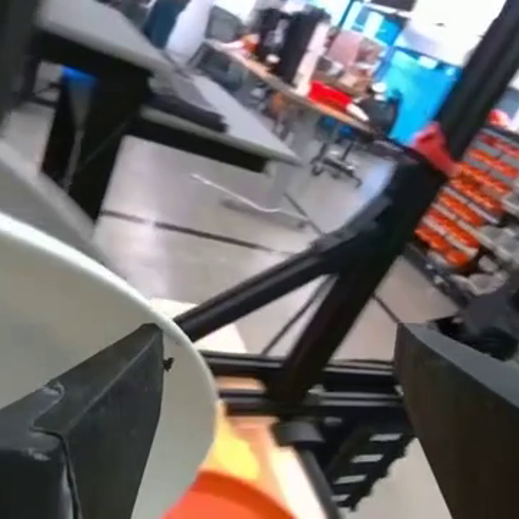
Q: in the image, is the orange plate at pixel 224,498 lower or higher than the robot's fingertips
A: Lower.
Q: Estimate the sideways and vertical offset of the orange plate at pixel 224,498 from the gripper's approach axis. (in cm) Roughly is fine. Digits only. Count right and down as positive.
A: -3, 23
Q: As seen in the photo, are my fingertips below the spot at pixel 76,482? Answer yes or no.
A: No.
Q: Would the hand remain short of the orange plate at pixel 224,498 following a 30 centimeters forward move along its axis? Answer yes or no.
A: No.
